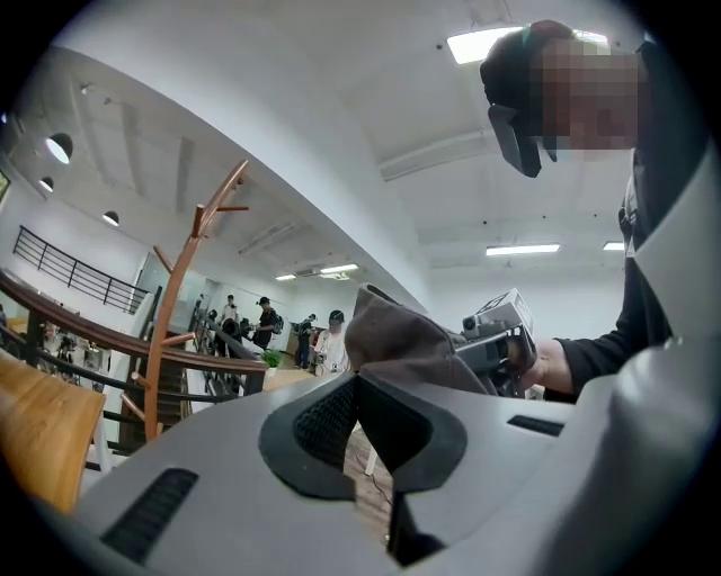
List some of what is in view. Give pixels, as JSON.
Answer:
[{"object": "rack", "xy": [167, 300]}]

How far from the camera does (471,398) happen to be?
60mm

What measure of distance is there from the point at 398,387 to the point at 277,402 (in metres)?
0.058

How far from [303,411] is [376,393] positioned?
0.040 metres

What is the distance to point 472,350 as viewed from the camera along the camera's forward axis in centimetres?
15.7

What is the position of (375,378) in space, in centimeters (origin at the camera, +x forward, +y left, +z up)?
(9.1, -0.9, -5.3)

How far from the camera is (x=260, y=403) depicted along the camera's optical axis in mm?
61

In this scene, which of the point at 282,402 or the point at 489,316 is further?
the point at 489,316

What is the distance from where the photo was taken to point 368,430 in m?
0.088

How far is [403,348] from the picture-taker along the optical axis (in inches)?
4.56

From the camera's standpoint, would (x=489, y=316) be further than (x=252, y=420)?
Yes

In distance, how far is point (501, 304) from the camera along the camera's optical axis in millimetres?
205

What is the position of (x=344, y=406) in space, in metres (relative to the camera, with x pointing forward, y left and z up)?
(0.087, 0.009, -0.069)

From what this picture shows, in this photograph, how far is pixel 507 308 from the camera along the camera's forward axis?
19.2 centimetres

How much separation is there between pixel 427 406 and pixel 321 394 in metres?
0.050

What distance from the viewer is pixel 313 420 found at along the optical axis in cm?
6.4

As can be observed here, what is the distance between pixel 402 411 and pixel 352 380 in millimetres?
37
